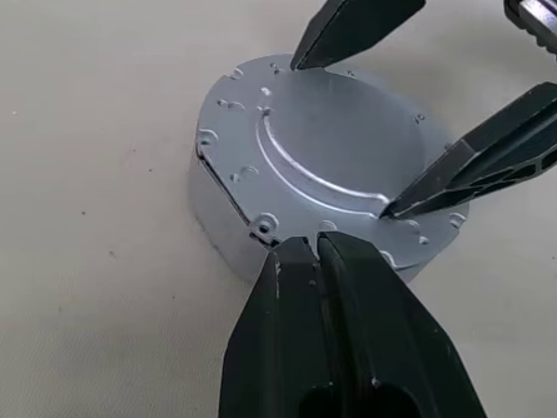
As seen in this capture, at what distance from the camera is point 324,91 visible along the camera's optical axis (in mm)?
172

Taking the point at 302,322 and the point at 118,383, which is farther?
the point at 118,383

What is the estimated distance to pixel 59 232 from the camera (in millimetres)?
156

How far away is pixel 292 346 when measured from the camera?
6.5 centimetres

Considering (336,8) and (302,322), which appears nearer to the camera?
(302,322)

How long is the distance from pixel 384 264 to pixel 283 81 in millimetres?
106

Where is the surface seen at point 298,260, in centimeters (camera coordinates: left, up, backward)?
(-0.3, -0.9, -8.3)

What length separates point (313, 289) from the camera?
7.6 cm

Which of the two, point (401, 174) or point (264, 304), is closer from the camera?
point (264, 304)

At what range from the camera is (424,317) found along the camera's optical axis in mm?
71

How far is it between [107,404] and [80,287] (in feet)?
0.117

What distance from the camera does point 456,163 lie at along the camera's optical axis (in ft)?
0.427

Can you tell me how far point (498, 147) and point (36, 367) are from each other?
0.134 metres

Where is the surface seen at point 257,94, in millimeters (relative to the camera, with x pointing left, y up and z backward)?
(7, 38, -165)

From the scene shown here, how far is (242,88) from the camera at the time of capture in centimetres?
16.5

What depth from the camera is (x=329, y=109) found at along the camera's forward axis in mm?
167

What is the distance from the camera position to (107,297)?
0.489 ft

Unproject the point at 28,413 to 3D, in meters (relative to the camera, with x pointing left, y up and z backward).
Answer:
(0.064, -0.053, -0.126)

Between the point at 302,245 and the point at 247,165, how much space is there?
0.063 m

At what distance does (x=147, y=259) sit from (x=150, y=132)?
5.6cm

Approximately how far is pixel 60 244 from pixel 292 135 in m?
0.080
